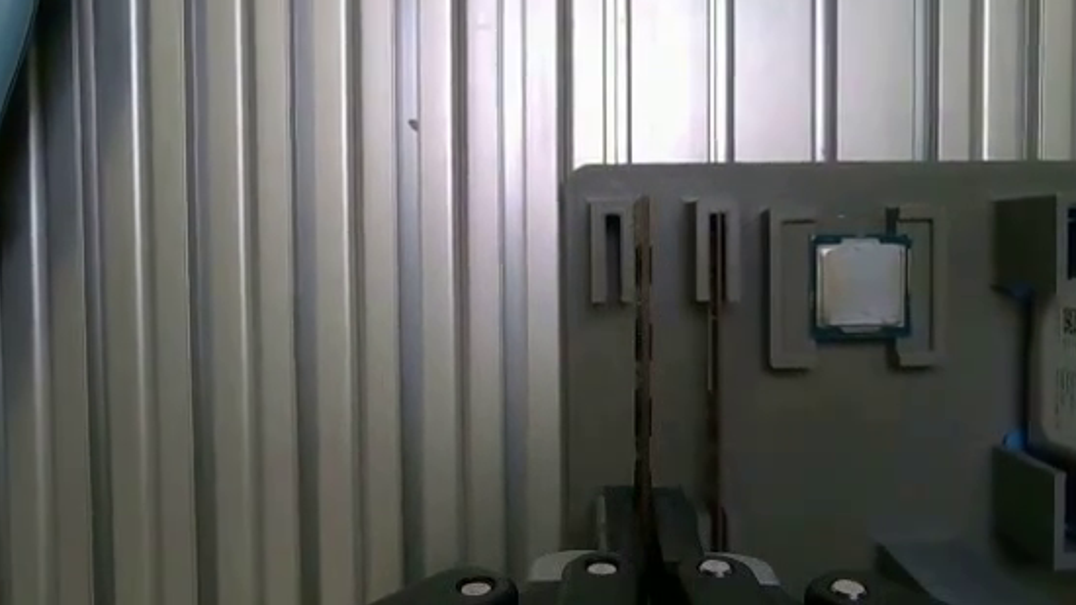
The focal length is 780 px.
would the square silver processor be more than 8 centimeters across
Yes or no? no
Please tell me the depth of the square silver processor as seen from the camera. Give it in cm. Roughly is fine. Roughly 28 centimeters from the viewpoint.
